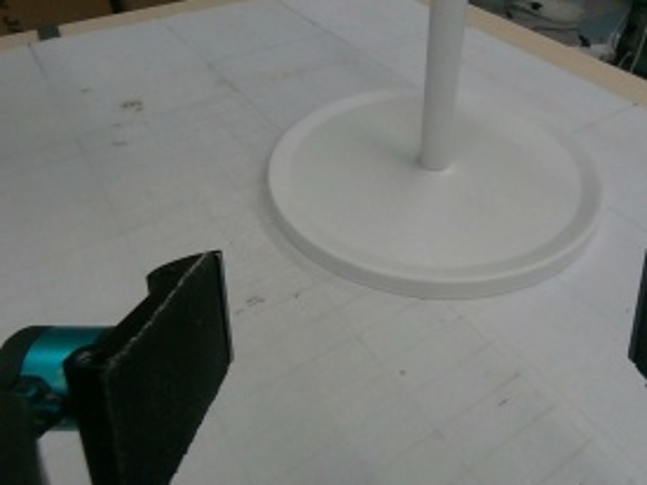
Input: Is it the case that the spot at pixel [460, 432] is closer to the camera than the spot at pixel [69, 385]? Return a boolean.
Output: False
Input: How far away does the spot at pixel [620, 422] sit from the point where this was shot? In mm, please. Roughly is fine. Digits only.
Output: 195
Input: At what distance from the camera does the spot at pixel [57, 270] appear? In mm, please. Roughly is fine. Digits only.
Output: 284
Input: Between the spot at pixel [409, 397] and the spot at pixel [214, 228], how much farther out is the latter? In mm, please. Roughly is fine. Digits only.
Output: 90
Input: How far is the spot at pixel [486, 401] from me, looking through this camera? In mm, please. Roughly is fine. Digits only.
Output: 207
Input: How distant is the spot at pixel [69, 385] from the spot at pixel [57, 270]? In mm, please. Roughly is fine. Digits only.
Output: 243
Input: The spot at pixel [409, 397] from the spot at pixel [620, 422], distance? In mm, please. Roughly is fine. Digits only.
Output: 87
